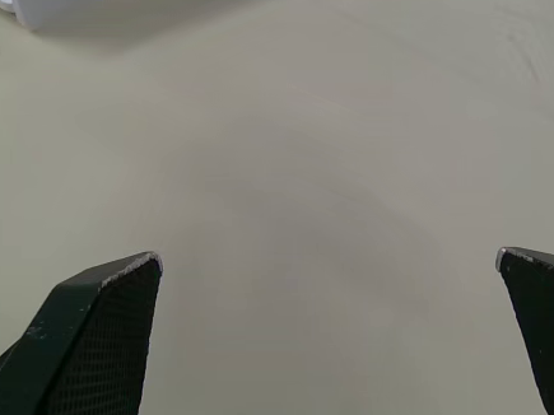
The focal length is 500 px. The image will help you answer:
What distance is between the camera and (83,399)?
0.065 metres

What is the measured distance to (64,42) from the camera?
253 mm

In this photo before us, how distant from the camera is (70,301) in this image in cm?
7.1

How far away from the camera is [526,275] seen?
0.297 ft

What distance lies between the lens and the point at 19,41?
0.248 m

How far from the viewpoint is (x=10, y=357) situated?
62 mm

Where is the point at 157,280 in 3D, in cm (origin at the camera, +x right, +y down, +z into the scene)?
(-2.4, 1.5, 10.0)

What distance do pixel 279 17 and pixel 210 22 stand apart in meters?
0.040

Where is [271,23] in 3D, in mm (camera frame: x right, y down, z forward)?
(-3, -103, 285)

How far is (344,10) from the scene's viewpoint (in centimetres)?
30.2

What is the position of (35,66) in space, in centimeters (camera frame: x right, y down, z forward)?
(-11.4, -6.6, 24.0)

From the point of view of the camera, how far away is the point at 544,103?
0.272 m

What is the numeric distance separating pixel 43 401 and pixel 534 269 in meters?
0.079

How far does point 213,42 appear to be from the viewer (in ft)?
0.879

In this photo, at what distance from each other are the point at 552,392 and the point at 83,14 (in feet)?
0.898

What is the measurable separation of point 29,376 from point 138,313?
0.028 m

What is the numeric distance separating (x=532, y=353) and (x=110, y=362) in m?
0.072
